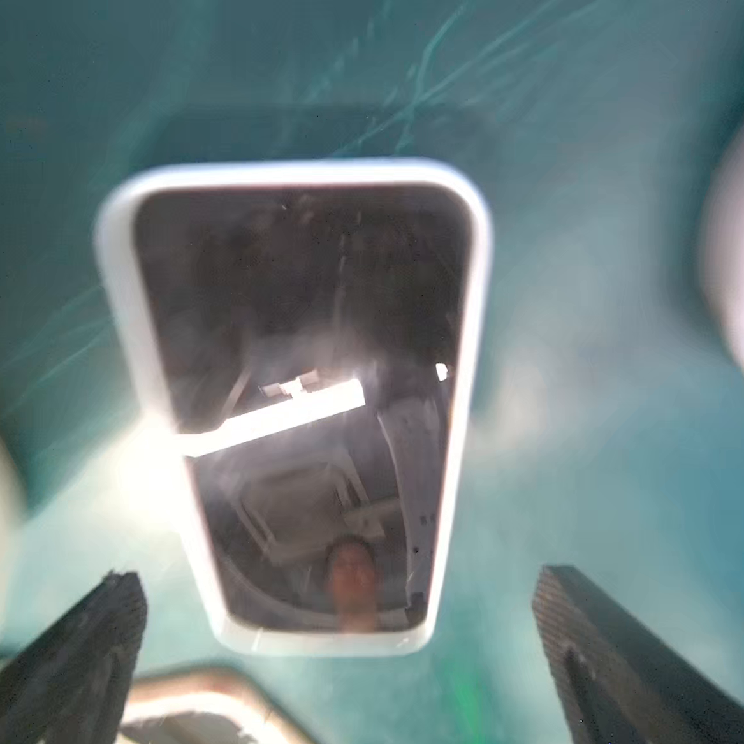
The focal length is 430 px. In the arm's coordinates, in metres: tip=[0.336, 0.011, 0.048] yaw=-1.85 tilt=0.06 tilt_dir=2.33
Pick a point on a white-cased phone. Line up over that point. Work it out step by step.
White-cased phone: at (297, 398)
Going straight down, the gripper lands at: (339, 478)
Offset right in the image ≈ -0.011 m
Offset up in the image ≈ 0.027 m
Image right, in the arm's axes = (cos(yaw), sin(yaw)) = (cos(-1.85), sin(-1.85)) = (-0.276, -0.961)
Image up, in the arm's axes = (-sin(yaw), cos(yaw)) = (0.961, -0.276)
Move = offset right * image right + offset up * image up = -0.011 * (-0.276, -0.961) + 0.027 * (0.961, -0.276) = (0.029, 0.003) m
Goal = tip + move = (0.336, 0.011) + (0.029, 0.003) = (0.365, 0.014) m
Length of the move = sqrt(0.029^2 + 0.003^2) = 0.029 m
Lined up before moving (within 0.02 m)? 0.029 >= 0.02, so no
